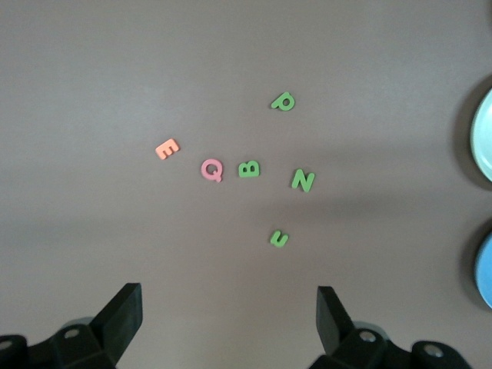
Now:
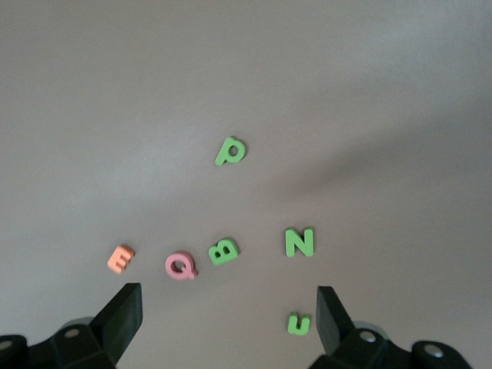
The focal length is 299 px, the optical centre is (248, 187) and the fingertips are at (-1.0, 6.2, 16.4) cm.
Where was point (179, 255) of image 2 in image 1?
[215, 161]
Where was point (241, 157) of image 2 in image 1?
[289, 108]
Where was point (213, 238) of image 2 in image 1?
[245, 157]
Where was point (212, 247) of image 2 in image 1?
[243, 163]
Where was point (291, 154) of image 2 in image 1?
[321, 120]
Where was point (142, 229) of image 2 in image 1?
[194, 133]
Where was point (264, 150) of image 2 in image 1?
[306, 110]
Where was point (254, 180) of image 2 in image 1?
[291, 127]
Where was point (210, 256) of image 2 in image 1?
[239, 169]
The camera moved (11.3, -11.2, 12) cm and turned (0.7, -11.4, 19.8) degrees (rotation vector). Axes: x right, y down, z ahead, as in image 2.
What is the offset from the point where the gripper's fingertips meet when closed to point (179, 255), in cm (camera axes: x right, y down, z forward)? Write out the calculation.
Match in image 1: (215, 161)
Lens distortion: small
Corrected for the turn = (215, 161) rotated by (-0.7, 11.4, -19.8) degrees = (267, 167)
Shift in x = 267 − 179 = 88 px
Pixels from centre = 267 − 248 = 19 px
Depth = (focal length × move right − pixels from centre × move ahead) / shift = (299 × 11.3 − 19 × 12) / 88 = (3378.7 − 228) / 88 = 3150.7 / 88 = 35.8 cm
Right of the camera = (x − centre x) × depth / focal length = (179 − 248) × 35.8 / 299 = -8.3 cm
Down from the camera = (y − centre y) × depth / focal length = (255 − 187) × 35.8 / 299 = 8.1 cm
Offset = (right, down, depth) − fingertips = (-8.3, 8.1, 35.8) − (-1.0, 6.2, 16.4) = (-7.3, 1.9, 19.4) cm
Would closing now pinch that exact spot? no
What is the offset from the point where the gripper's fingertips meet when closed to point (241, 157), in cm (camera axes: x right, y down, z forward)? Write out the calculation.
Match in image 1: (289, 108)
Lens distortion: small
Corrected for the turn = (289, 108) rotated by (-0.7, 11.4, -19.8) degrees = (320, 89)
Shift in x = 320 − 241 = 79 px
Pixels from centre = 320 − 248 = 72 px
Depth = (focal length × move right − pixels from centre × move ahead) / shift = (299 × 11.3 − 72 × 12) / 79 = (3378.7 − 864) / 79 = 2514.7 / 79 = 31.8 cm
Right of the camera = (x − centre x) × depth / focal length = (241 − 248) × 31.8 / 299 = -0.7 cm
Down from the camera = (y − centre y) × depth / focal length = (157 − 187) × 31.8 / 299 = -3.2 cm
Offset = (right, down, depth) − fingertips = (-0.7, -3.2, 31.8) − (-1.0, 6.2, 16.4) = (0.3, -9.4, 15.4) cm
Would closing now pinch that exact spot? no
